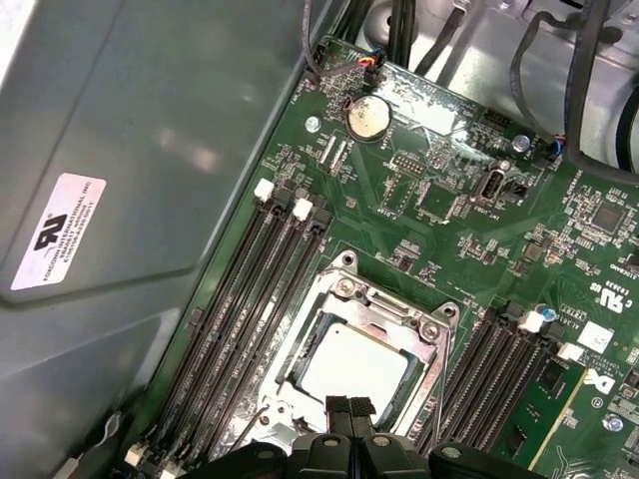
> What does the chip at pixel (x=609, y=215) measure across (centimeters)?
1.2 cm.
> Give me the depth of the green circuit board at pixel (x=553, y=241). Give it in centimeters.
18.8 cm.
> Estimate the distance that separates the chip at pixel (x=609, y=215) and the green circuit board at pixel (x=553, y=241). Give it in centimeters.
2.8 cm.
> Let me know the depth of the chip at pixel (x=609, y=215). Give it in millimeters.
185 mm.
